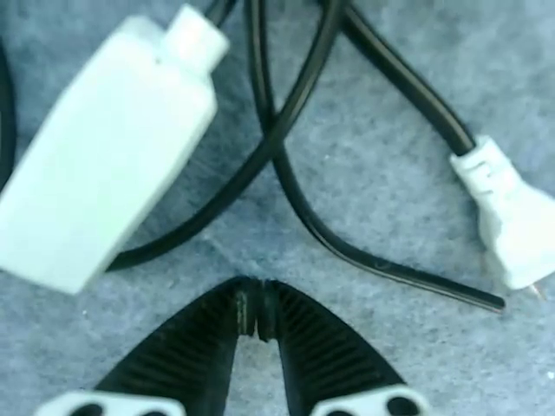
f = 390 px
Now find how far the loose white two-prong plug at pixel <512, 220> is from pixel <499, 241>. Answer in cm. 0.7 centimeters
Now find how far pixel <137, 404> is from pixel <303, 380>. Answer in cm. 3.5 centimeters
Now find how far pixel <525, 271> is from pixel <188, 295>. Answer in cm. 10.5 centimeters
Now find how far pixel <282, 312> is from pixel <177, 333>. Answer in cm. 2.8 centimeters
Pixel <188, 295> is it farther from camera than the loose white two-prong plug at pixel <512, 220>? Yep
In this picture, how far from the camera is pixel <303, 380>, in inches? 3.5 inches
